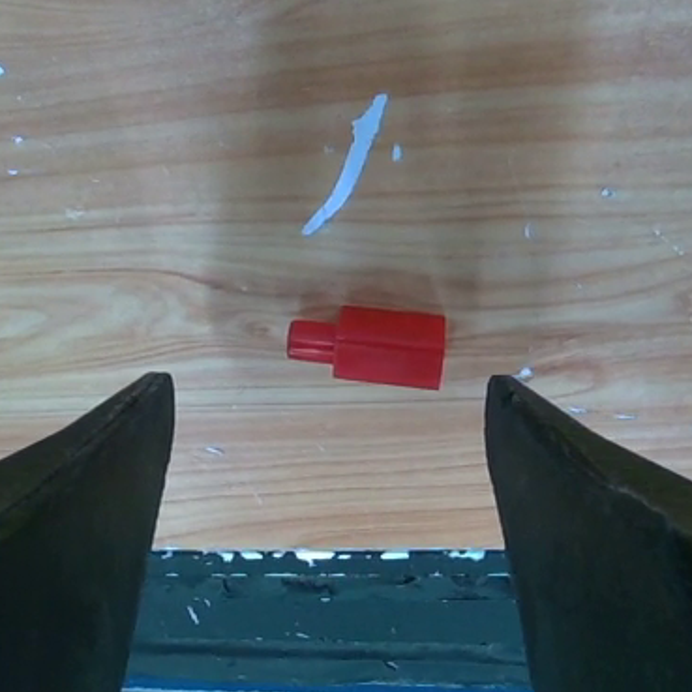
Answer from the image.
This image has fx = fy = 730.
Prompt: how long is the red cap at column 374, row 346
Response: 34 mm

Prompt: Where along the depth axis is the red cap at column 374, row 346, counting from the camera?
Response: 155 mm

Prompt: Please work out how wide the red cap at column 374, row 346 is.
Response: 16 mm

